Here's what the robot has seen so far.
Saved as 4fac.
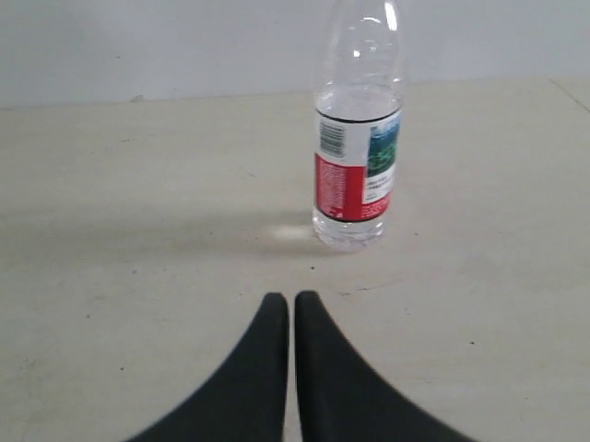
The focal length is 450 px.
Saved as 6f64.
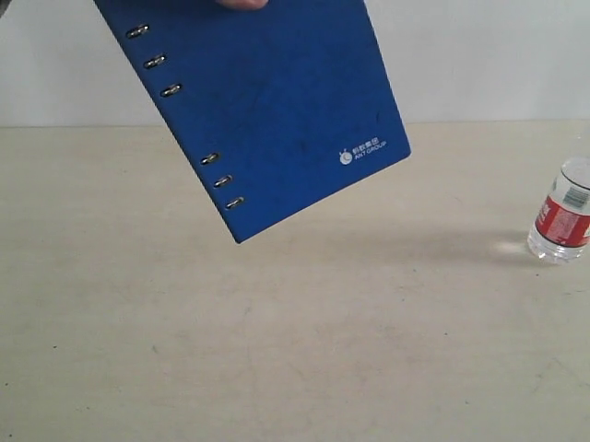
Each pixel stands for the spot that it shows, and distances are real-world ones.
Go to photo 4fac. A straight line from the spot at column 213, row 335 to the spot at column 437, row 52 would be 50.3 cm long.
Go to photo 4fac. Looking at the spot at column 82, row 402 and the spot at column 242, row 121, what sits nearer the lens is the spot at column 82, row 402.
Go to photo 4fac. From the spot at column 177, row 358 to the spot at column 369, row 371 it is 26.4 cm.
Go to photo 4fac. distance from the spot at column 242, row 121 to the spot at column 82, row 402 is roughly 39.7 cm
